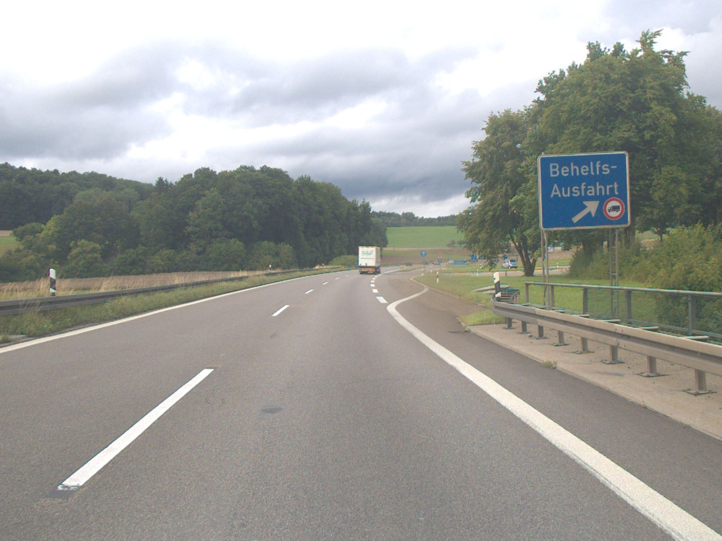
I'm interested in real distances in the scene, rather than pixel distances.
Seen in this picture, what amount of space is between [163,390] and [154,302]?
56.1 feet

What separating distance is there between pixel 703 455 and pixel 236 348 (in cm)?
910

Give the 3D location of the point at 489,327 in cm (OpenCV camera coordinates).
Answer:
(307, 131, 1805)

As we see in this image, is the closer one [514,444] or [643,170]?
[514,444]

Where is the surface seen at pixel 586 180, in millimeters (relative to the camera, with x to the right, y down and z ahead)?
(6308, -2396, 21194)

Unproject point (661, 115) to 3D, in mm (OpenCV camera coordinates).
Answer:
(16608, -8176, 41972)

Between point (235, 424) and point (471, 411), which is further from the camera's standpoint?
point (471, 411)

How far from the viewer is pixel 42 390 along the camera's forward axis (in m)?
8.91

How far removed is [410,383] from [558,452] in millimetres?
3842

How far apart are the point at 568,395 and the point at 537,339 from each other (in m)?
5.85

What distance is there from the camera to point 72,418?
731cm

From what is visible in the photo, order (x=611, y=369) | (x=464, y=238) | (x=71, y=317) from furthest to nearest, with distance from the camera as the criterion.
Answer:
(x=464, y=238) → (x=71, y=317) → (x=611, y=369)

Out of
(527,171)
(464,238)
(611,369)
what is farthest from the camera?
(464,238)

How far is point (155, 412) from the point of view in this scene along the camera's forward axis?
7634mm

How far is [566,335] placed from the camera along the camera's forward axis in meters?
14.1

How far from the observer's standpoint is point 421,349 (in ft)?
46.7

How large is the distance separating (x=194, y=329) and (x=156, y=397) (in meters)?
9.30

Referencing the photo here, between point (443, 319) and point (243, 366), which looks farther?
point (443, 319)

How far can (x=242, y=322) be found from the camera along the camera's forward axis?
19.7 metres

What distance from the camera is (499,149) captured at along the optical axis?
72.6 meters

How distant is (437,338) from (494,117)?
60.2 m

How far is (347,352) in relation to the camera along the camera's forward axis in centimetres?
1336

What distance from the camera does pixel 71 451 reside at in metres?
6.03
